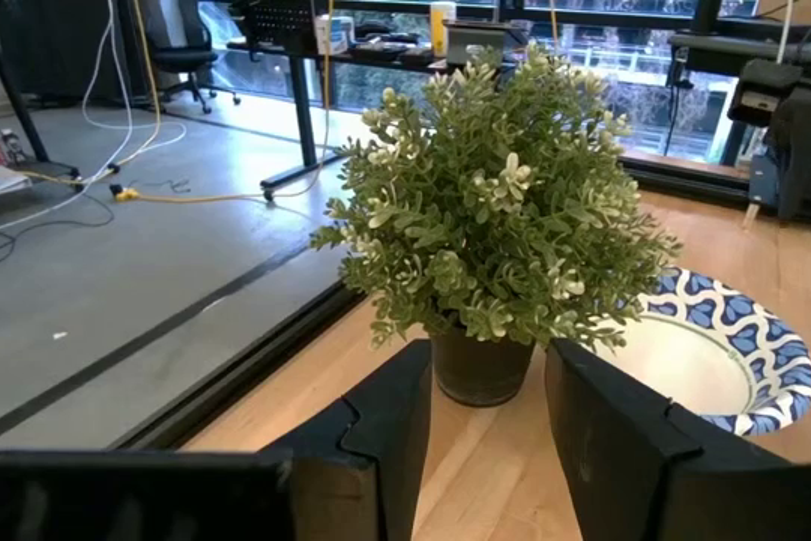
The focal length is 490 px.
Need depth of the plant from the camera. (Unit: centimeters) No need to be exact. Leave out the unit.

23

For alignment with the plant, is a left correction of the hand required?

No

